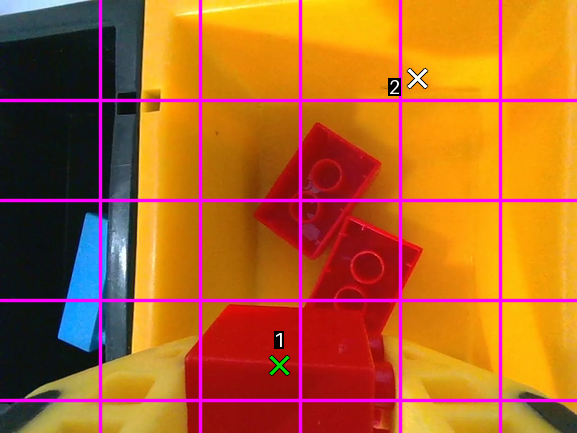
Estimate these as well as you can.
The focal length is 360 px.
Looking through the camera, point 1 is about 66 millimetres away.
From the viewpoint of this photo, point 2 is 140 millimetres away.
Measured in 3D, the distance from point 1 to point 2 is 123 millimetres.
